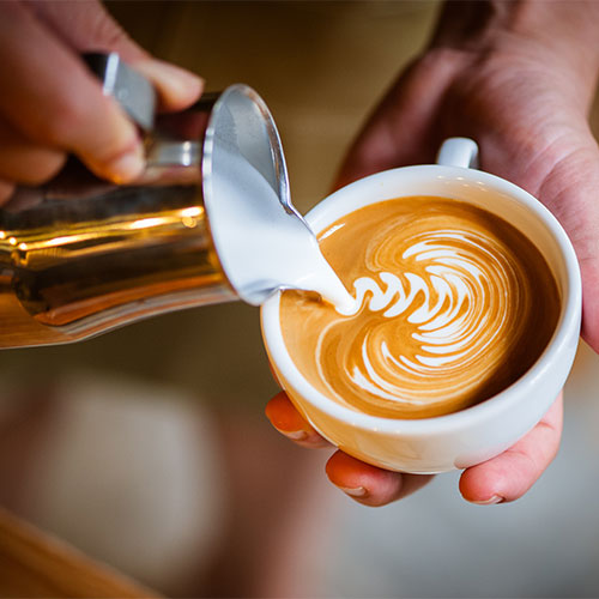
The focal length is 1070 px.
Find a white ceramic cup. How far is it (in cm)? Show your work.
Pixel: (484, 416)
Endpoints: (403, 471), (475, 145)
Apparent span = sqrt((475 - 403)^2 + (471 - 145)^2) = 334 px
Real span ≈ 10.0 cm
Distance = focal length * real span / apparent span = 1070 * 10.0 / 334 = 32.0 cm
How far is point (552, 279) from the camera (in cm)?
33.7
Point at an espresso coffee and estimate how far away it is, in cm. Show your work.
Pixel: (422, 309)
Endpoints: (285, 343), (551, 276)
Apparent span = sqrt((551 - 285)^2 + (343 - 276)^2) = 274 px
Real span ≈ 8.9 cm
Distance = focal length * real span / apparent span = 1070 * 8.9 / 274 = 34.8 cm
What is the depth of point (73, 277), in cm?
28.8
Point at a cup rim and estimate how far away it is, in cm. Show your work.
Pixel: (477, 409)
Endpoints: (280, 373), (575, 255)
Apparent span = sqrt((575 - 280)^2 + (373 - 255)^2) = 318 px
Real span ≈ 9.4 cm
Distance = focal length * real span / apparent span = 1070 * 9.4 / 318 = 31.6 cm
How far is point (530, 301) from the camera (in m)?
0.339
